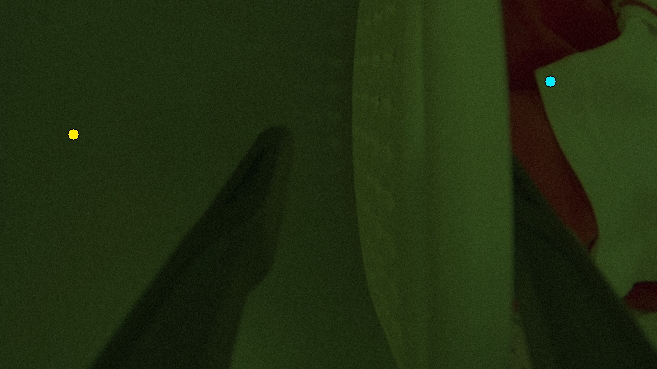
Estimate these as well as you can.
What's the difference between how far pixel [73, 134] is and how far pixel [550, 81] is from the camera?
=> About 2.5 inches further away.
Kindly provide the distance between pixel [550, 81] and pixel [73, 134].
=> 8.0 inches
